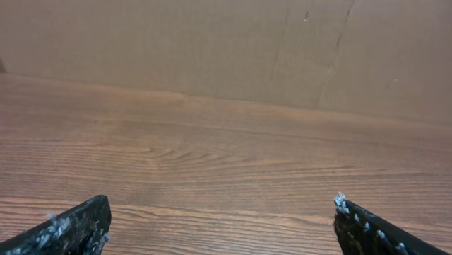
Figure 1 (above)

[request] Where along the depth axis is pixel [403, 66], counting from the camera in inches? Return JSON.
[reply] {"value_in": 24.1}
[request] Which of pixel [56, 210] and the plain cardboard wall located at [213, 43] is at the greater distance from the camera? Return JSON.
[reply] {"value": "plain cardboard wall located at [213, 43]"}
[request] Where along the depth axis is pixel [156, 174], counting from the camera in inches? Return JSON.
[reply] {"value_in": 13.6}
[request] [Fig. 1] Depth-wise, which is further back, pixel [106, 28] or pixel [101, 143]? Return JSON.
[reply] {"value": "pixel [106, 28]"}
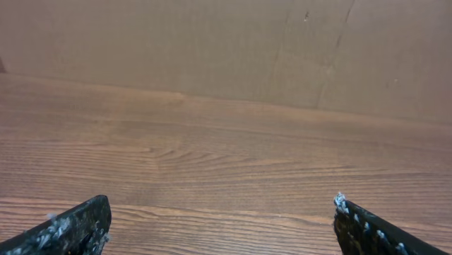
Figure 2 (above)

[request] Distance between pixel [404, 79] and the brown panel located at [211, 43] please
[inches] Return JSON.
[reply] {"value_in": 21.3}
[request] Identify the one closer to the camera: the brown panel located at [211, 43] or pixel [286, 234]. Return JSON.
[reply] {"value": "pixel [286, 234]"}
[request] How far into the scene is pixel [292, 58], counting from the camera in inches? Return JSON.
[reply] {"value_in": 23.2}
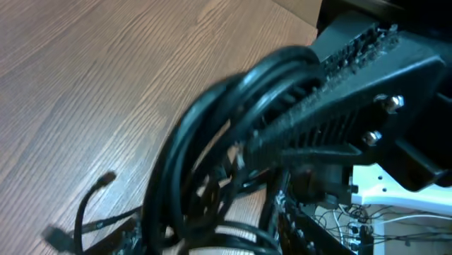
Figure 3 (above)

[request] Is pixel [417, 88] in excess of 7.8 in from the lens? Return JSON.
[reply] {"value": false}
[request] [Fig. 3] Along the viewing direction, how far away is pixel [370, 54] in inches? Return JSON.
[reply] {"value_in": 3.4}
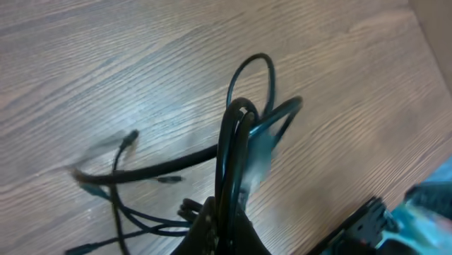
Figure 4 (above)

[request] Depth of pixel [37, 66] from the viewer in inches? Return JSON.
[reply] {"value_in": 13.6}
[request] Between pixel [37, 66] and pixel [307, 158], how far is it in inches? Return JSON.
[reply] {"value_in": 19.7}
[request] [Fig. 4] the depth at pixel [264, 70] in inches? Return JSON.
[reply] {"value_in": 18.4}
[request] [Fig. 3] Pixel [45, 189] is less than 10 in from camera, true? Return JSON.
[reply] {"value": false}
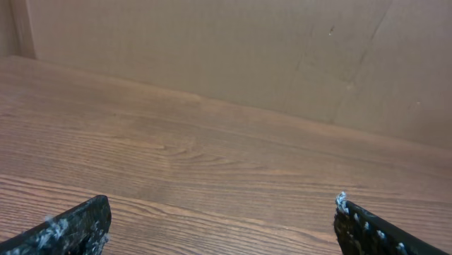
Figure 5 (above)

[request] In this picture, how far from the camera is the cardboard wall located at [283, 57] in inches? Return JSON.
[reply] {"value_in": 22.6}
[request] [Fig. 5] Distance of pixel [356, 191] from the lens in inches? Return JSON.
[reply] {"value_in": 15.8}
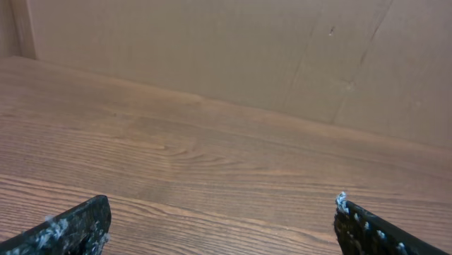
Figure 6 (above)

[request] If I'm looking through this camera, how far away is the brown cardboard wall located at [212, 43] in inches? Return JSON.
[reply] {"value_in": 22.3}
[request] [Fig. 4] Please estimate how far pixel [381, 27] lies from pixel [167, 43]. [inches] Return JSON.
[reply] {"value_in": 21.5}
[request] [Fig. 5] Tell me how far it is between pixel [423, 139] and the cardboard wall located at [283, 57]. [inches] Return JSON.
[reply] {"value_in": 19.1}
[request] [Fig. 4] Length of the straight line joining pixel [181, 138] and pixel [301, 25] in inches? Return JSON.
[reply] {"value_in": 14.4}
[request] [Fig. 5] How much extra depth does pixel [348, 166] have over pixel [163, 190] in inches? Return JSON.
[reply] {"value_in": 6.1}
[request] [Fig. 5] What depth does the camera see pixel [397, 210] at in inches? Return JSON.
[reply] {"value_in": 15.0}
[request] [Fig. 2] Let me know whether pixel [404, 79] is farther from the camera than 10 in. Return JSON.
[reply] {"value": true}
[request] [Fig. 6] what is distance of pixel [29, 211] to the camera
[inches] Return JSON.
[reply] {"value_in": 9.9}
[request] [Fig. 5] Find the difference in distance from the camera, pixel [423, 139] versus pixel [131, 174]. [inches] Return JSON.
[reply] {"value_in": 12.9}
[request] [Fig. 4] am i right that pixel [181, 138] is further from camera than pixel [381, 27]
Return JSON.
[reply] {"value": false}
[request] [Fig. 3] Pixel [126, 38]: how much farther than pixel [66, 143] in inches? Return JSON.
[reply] {"value_in": 4.6}
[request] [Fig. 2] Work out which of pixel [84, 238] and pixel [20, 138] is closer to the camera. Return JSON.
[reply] {"value": "pixel [84, 238]"}
